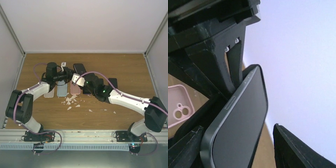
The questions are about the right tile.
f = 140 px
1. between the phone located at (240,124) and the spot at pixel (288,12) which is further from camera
spot at pixel (288,12)
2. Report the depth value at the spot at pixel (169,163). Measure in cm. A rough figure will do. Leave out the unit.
5
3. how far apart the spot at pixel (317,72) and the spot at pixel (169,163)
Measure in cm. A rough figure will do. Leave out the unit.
48
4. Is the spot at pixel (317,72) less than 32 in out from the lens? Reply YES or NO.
YES.
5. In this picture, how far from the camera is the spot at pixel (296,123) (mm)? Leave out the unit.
531
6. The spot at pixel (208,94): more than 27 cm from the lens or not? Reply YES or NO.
NO.
